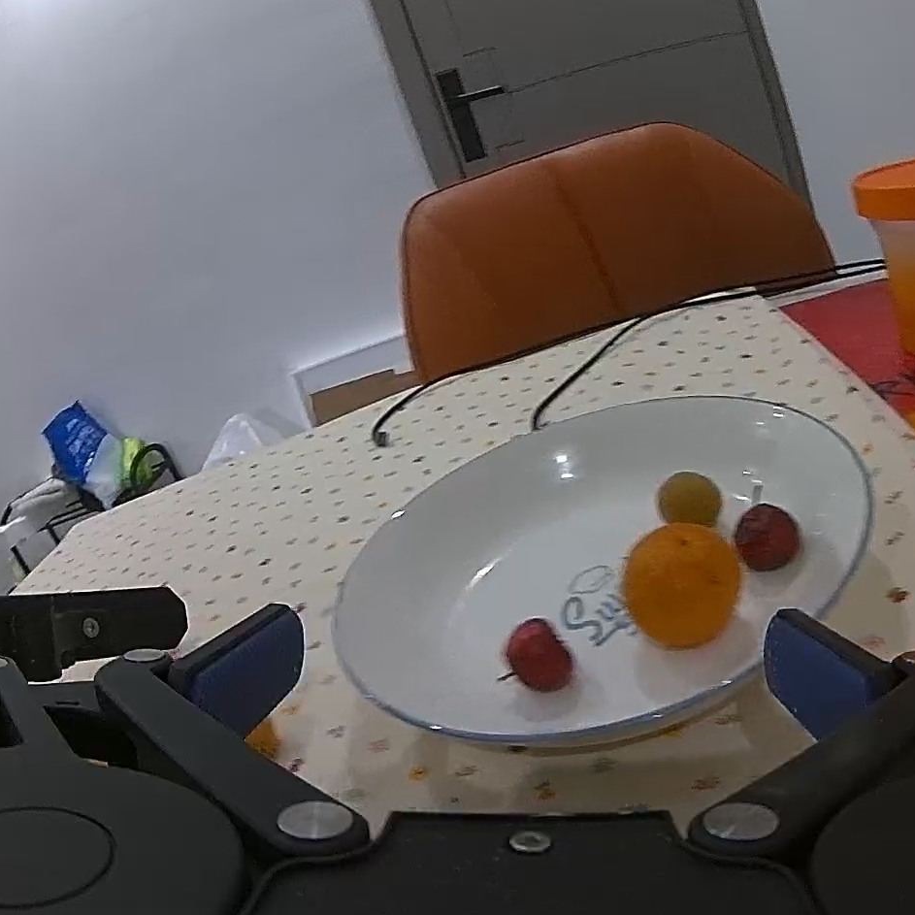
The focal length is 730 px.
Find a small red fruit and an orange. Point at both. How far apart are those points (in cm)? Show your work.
Small red fruit: pixel (539, 658), depth ≈ 23.6 cm
Orange: pixel (684, 571), depth ≈ 23.3 cm
Difference across the image ≈ 5.6 cm
Depth difference = 23.6 - 23.3 = 0.3 cm
Straight-line distance = sqrt(difference across the image^2 + depth difference^2) = sqrt(5.6^2 + 0.3^2) = 5.6 cm
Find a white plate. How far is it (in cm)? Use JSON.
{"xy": [534, 527], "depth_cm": 33.6}
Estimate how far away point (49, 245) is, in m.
1.668
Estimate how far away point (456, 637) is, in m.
0.285
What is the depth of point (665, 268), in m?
0.764
